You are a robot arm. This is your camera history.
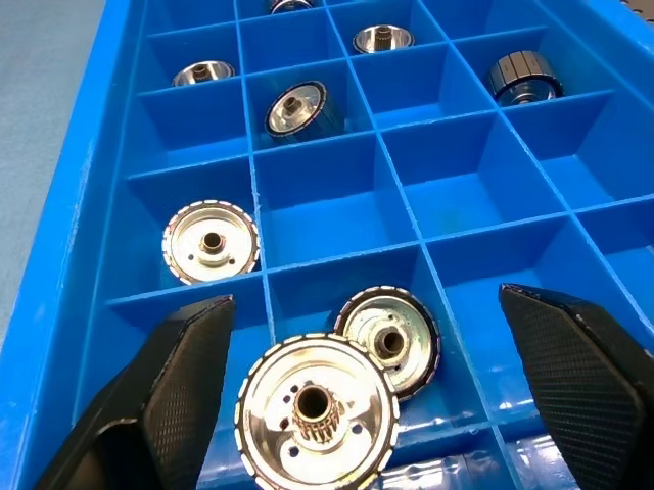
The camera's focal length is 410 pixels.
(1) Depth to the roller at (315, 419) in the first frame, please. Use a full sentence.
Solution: The estimated depth of the roller at (315, 419) in the first frame from the camera is 10.4 cm.
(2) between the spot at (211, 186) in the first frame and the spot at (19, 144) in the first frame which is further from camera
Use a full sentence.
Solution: Between the spot at (19, 144) in the first frame and the spot at (211, 186) in the first frame, the one that lies farther from the camera is the spot at (19, 144) in the first frame.
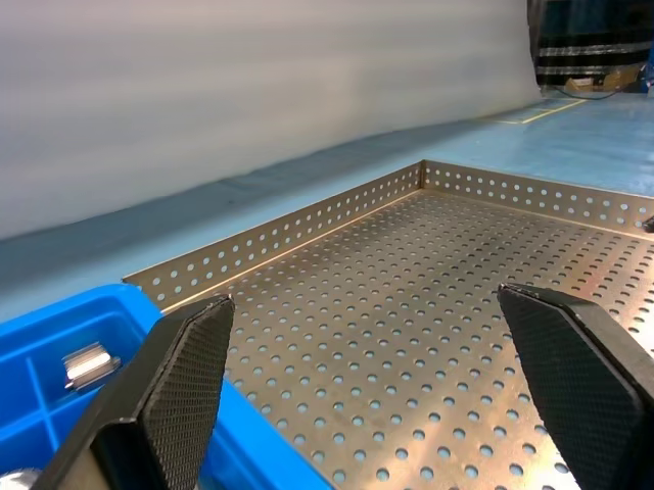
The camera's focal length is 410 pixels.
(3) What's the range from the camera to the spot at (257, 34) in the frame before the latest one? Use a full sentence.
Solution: The estimated depth of the spot at (257, 34) in the frame before the latest one from the camera is 24.0 cm.
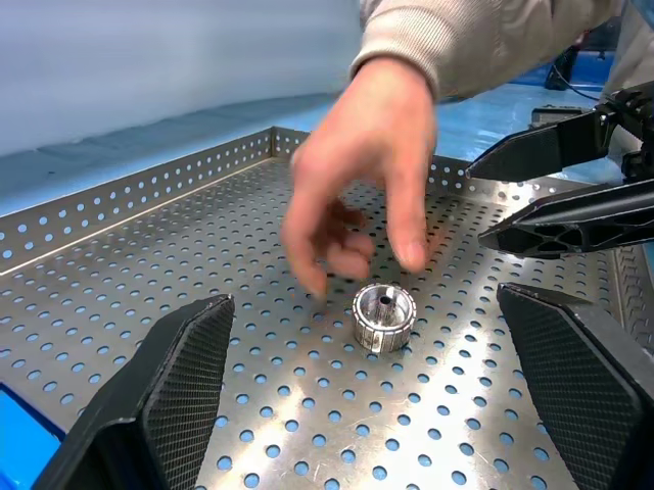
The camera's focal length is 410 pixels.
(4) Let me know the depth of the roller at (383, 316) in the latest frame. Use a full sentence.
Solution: The estimated depth of the roller at (383, 316) in the latest frame from the camera is 23.9 cm.
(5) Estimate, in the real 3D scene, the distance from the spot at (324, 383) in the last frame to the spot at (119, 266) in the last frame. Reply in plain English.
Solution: Straight-line distance, the spot at (324, 383) in the last frame to the spot at (119, 266) in the last frame: 18.5 cm.
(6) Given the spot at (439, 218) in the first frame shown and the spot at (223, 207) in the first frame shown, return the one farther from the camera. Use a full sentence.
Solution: Measured from the camera, the farther of the spot at (439, 218) in the first frame shown and the spot at (223, 207) in the first frame shown is the spot at (439, 218) in the first frame shown.
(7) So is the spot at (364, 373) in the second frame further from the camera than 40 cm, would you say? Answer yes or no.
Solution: no
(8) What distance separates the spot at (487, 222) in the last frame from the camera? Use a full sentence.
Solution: The spot at (487, 222) in the last frame has a depth from the camera of 37.8 cm.
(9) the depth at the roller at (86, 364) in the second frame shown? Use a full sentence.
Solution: Seen from the camera, the roller at (86, 364) in the second frame shown lies at a depth of 22.0 cm.
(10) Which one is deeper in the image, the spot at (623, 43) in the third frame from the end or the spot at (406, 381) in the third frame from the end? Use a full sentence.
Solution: Between the spot at (406, 381) in the third frame from the end and the spot at (623, 43) in the third frame from the end, the more distant from the lens is the spot at (623, 43) in the third frame from the end.
